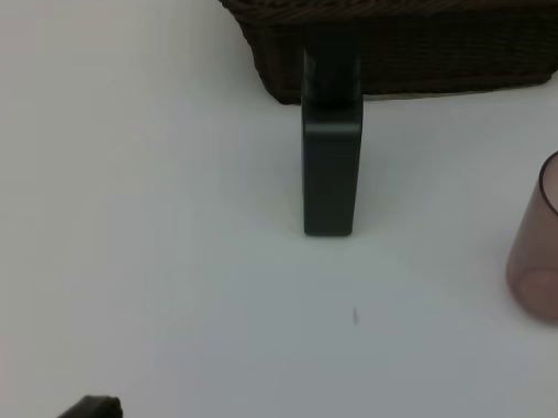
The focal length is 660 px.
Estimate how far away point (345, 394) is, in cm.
38.2
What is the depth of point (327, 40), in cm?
35.4
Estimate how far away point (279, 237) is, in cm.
44.8
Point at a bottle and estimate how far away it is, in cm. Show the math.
Position in the image: (332, 160)
Opposite edges: (302, 131), (361, 131)
Span in the image = 361 − 302 = 59 px
Actual span ≈ 3.3 cm
Distance from the camera = focal length × actual span ÷ span in the image = 660 × 3.3 ÷ 59 = 36.9 cm
